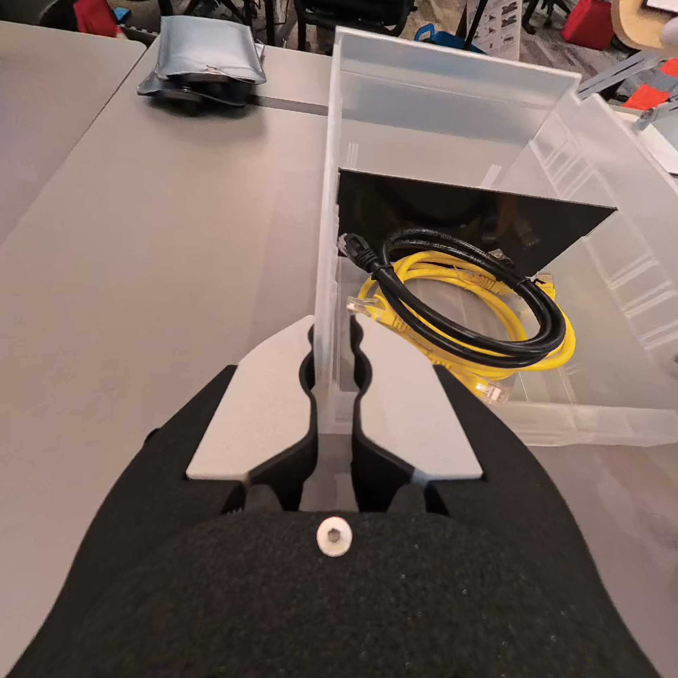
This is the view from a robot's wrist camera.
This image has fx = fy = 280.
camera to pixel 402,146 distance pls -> I'd estimate 313 mm.
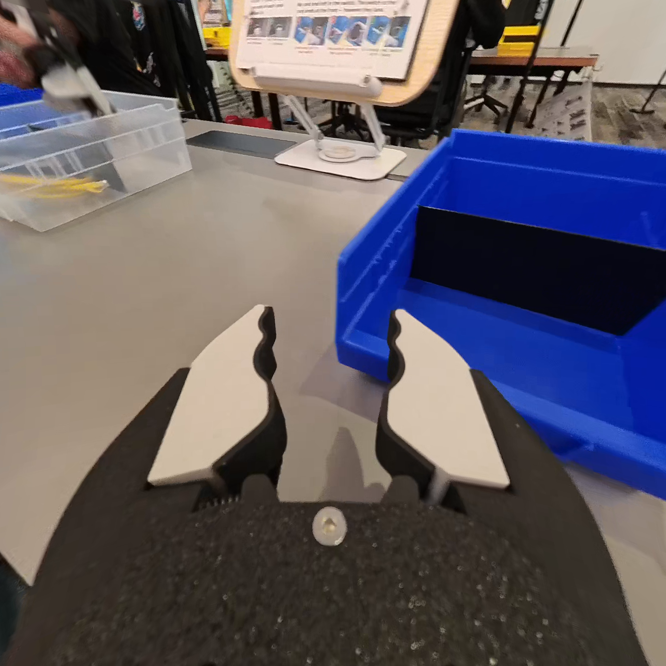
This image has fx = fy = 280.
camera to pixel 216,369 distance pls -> I'd estimate 88 mm.
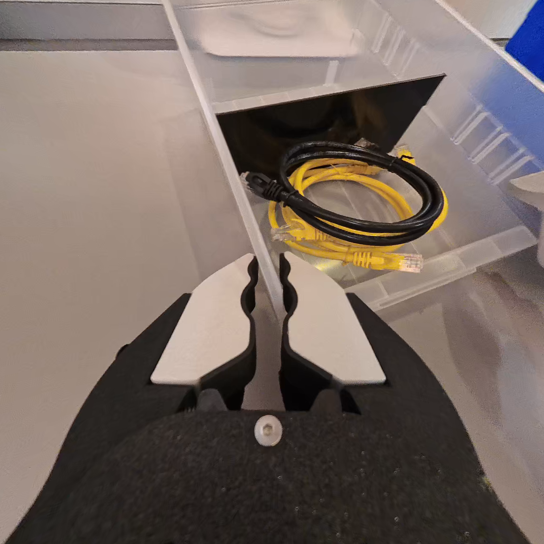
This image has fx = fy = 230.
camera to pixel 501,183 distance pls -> I'd estimate 180 mm.
